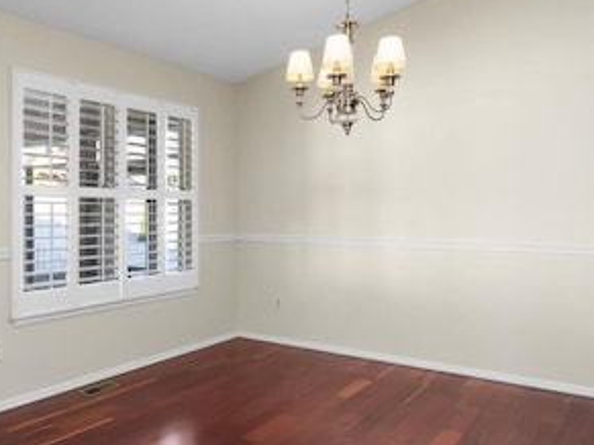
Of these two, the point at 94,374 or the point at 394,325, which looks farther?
the point at 394,325

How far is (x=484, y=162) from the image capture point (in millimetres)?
4374

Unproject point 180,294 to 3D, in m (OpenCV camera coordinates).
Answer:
(-1.01, 0.62, 4.65)

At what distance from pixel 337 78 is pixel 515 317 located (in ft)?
7.90

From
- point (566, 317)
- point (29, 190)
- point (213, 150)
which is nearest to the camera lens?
point (29, 190)

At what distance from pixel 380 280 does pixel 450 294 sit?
523 millimetres

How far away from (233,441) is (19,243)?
1725mm

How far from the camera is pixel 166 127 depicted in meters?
4.50

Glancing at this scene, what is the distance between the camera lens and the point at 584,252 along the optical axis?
4.11m

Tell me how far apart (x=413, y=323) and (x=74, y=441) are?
9.00ft

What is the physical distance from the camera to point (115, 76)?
13.0 ft

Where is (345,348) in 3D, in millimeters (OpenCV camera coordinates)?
(357, 1045, 4856)

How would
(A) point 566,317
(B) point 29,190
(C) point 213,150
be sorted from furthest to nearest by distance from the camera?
1. (C) point 213,150
2. (A) point 566,317
3. (B) point 29,190

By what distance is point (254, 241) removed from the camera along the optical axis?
5346mm

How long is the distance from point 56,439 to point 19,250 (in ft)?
3.80

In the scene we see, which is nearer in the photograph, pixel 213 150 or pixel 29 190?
pixel 29 190

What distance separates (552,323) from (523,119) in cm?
140

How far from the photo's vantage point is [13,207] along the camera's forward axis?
10.4 feet

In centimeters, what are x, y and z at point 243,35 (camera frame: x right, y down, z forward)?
(-44, -147, 438)

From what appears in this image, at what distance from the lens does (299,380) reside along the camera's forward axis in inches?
161

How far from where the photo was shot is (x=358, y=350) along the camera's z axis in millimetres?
4804

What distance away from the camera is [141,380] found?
3875 mm

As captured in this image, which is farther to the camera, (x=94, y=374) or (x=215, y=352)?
(x=215, y=352)
